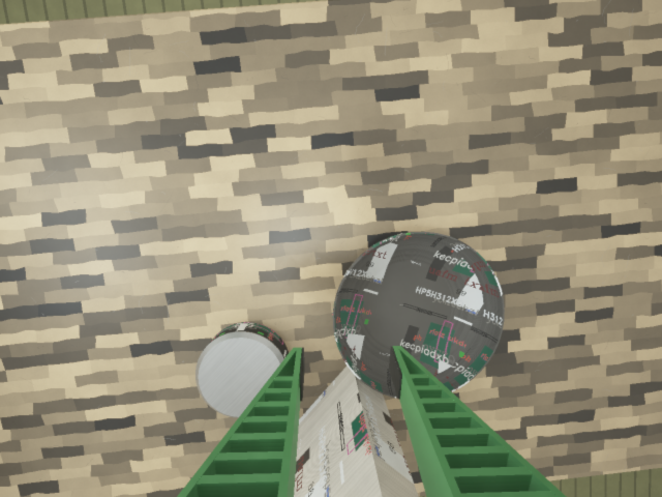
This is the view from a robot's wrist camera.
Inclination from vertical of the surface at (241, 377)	90 degrees
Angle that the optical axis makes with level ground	83 degrees
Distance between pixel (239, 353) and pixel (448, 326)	0.208 m
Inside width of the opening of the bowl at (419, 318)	0.153 m
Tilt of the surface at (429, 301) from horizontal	0 degrees
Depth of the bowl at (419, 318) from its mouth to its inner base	0.039 m
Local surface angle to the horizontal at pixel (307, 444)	90 degrees
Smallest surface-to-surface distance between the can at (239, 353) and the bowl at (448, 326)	0.052 m
